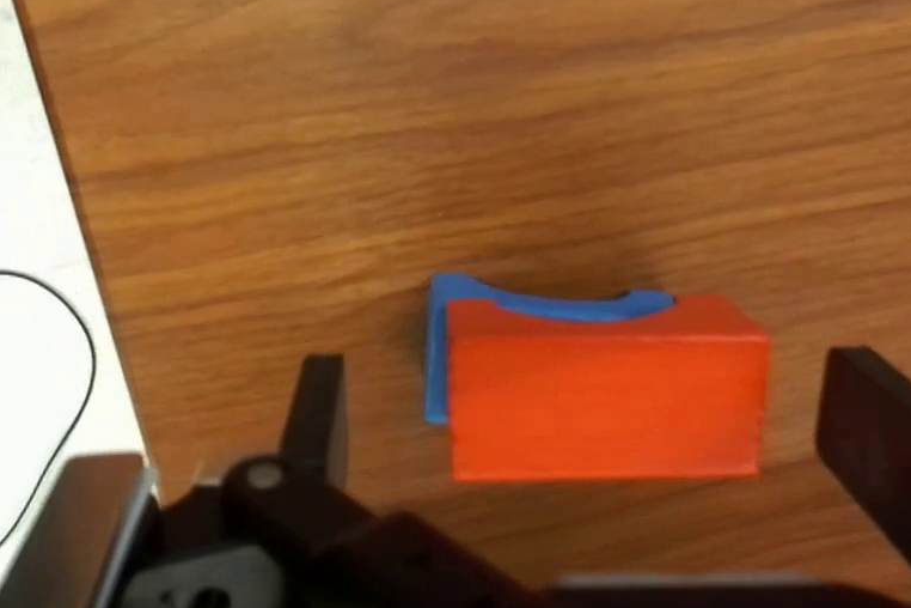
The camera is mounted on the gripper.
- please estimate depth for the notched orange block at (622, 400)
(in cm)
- 17.5 centimeters.
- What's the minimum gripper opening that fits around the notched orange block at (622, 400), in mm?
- 32 millimeters.
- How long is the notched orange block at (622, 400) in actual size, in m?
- 0.062 meters.
